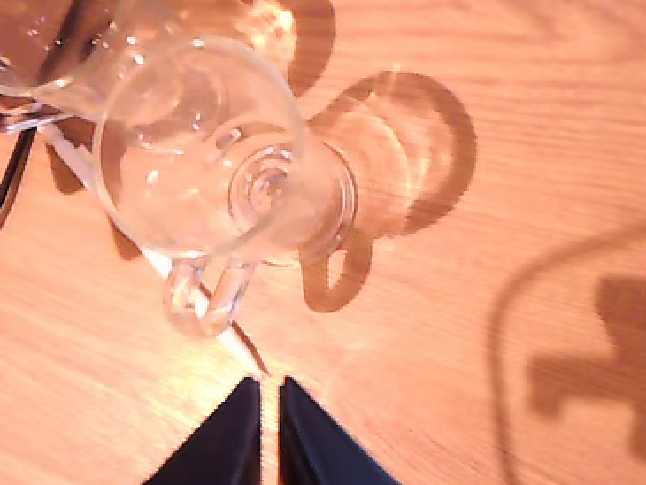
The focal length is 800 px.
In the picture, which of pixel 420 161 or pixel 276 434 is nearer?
pixel 276 434

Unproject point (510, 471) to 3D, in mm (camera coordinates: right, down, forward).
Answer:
(69, 85, 308)

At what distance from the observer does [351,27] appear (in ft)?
1.104

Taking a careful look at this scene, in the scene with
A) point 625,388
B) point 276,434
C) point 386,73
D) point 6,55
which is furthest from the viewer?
point 386,73

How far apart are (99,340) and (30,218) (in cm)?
6.6

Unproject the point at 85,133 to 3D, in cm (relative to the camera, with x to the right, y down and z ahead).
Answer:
(-10.7, -4.9, 35.6)

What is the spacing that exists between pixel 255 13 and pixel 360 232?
0.350ft

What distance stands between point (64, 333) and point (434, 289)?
161 millimetres

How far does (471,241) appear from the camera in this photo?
319 mm

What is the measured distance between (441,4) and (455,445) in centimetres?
17.4

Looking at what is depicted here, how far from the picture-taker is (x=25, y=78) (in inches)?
9.74

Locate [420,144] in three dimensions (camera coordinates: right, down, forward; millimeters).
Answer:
(39, -39, 326)

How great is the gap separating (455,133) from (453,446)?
121 mm

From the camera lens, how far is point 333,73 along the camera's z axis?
1.102ft

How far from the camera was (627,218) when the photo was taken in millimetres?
309

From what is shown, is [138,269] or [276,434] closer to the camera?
[276,434]

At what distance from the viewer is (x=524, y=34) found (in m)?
0.323

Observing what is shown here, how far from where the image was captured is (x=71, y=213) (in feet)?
1.156

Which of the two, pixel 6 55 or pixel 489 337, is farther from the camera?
pixel 489 337

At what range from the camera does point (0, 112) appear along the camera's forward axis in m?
0.272

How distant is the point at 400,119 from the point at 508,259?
0.229ft

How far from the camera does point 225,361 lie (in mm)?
332

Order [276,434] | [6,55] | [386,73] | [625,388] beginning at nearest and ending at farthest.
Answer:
[276,434] < [6,55] < [625,388] < [386,73]
